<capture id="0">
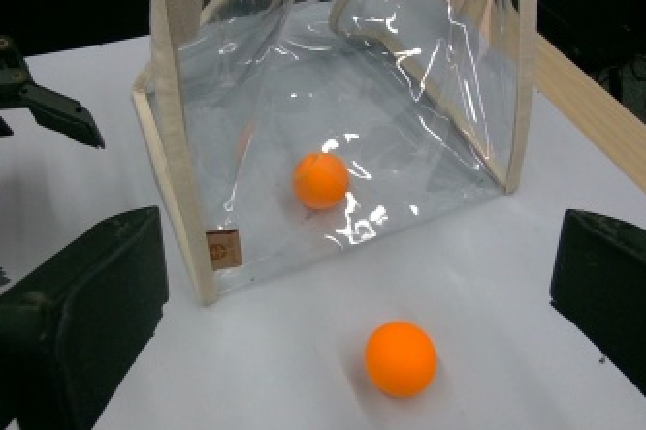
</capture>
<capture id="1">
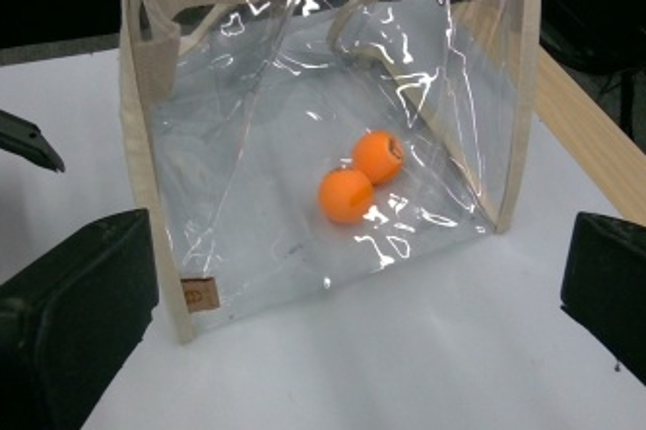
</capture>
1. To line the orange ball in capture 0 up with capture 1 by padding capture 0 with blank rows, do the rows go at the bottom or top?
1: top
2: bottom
2
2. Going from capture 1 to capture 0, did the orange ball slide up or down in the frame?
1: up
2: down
2
